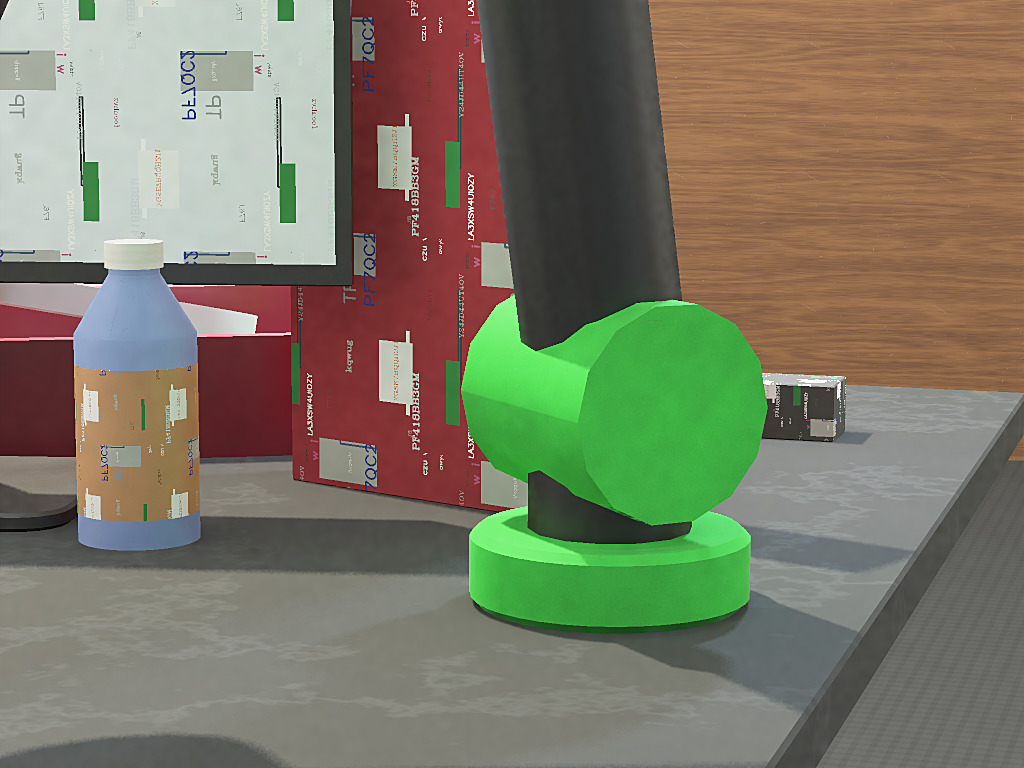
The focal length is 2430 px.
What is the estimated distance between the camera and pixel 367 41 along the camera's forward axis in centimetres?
134.6

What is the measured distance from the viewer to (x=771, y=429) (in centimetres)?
156.3

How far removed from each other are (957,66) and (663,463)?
4.20 m

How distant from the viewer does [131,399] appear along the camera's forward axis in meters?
1.22

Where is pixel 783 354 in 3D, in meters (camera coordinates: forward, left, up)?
(5.247, -0.586, 0.064)

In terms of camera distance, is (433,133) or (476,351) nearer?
(476,351)

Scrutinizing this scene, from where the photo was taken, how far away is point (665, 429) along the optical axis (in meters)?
1.06

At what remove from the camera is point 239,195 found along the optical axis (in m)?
1.32

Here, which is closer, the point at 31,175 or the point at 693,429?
the point at 693,429

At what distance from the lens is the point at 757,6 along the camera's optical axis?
5.15 meters

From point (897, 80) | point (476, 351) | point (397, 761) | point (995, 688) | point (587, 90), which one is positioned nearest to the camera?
point (397, 761)

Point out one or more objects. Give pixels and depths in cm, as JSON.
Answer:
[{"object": "bottle", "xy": [136, 408], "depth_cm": 122.0}]

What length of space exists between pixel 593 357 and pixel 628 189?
2.99 inches

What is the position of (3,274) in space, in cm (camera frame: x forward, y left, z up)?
(133.6, 28.0, 6.0)

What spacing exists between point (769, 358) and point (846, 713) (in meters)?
4.24

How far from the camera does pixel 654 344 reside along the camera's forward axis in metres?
1.06

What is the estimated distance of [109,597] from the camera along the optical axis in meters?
1.13

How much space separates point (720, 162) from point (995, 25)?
0.64 meters
